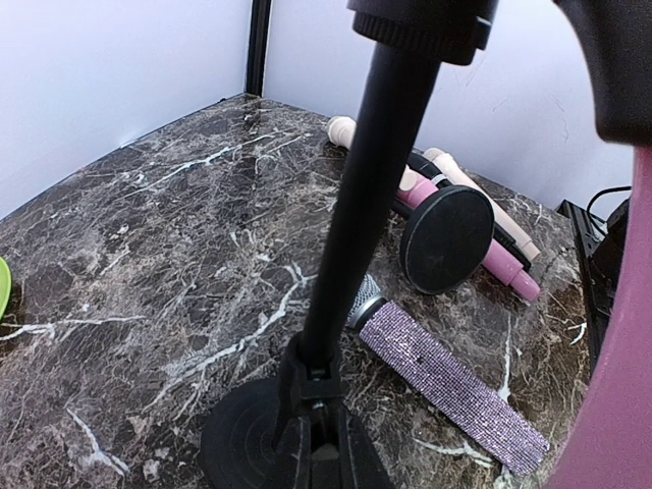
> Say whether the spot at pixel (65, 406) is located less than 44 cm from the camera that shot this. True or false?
true
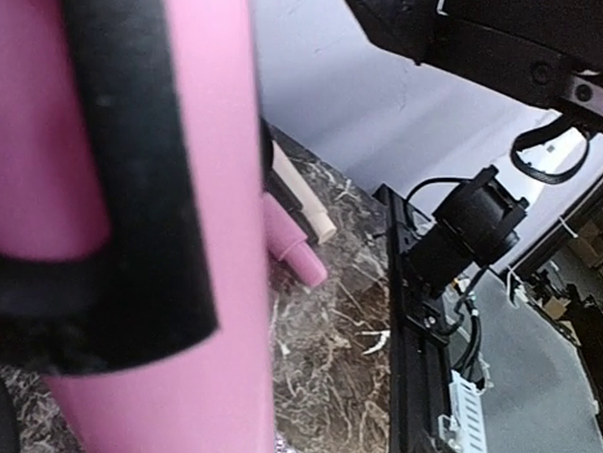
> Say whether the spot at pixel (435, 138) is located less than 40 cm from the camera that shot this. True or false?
false
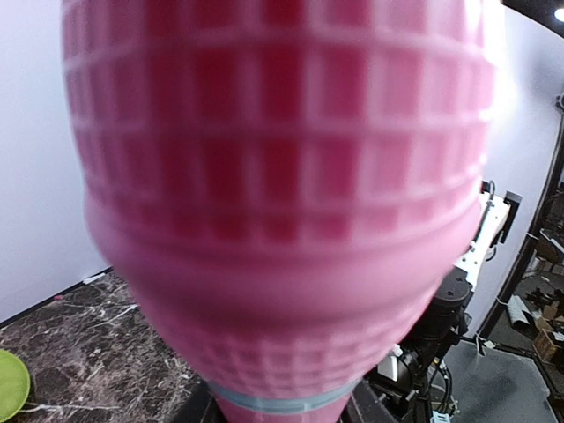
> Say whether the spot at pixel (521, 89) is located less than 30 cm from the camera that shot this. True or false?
false
